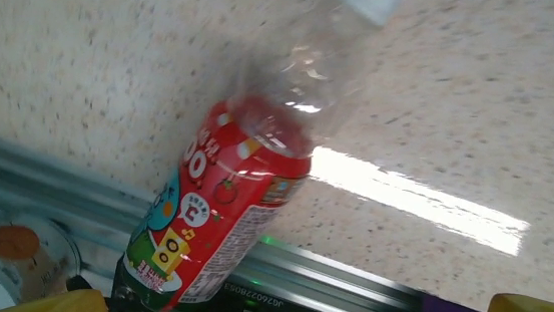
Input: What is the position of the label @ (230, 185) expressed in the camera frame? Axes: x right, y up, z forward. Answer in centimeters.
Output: (-2.7, -0.7, 17.9)
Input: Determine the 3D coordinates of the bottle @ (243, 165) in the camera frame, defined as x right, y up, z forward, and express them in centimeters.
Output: (-2.0, 0.2, 17.5)
